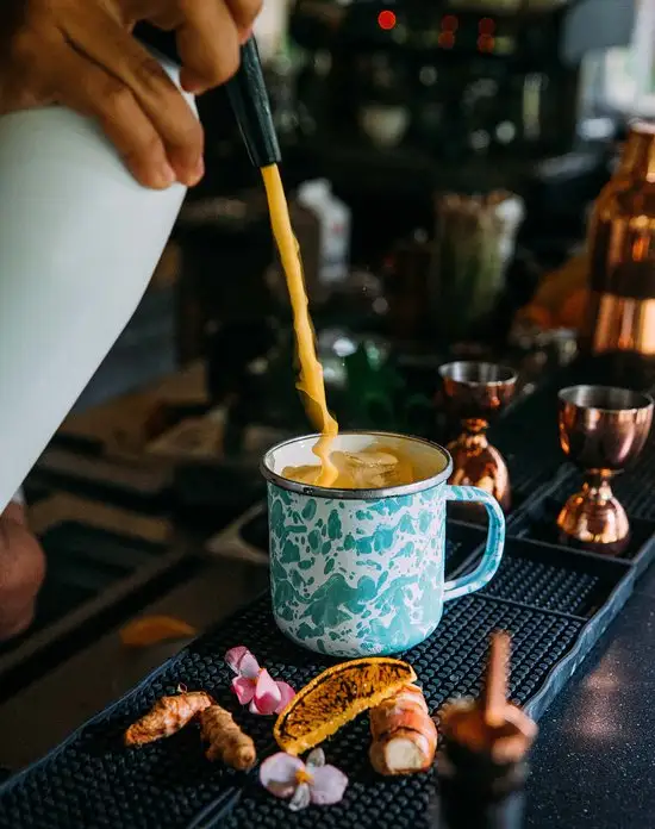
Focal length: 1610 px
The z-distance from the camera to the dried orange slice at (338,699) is 68 cm.
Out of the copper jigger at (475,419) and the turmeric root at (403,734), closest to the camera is the turmeric root.
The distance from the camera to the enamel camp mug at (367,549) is 69 cm.
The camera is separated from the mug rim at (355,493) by 68 cm.
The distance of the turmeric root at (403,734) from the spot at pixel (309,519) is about 11 cm.
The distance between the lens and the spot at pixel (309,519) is 70 cm.
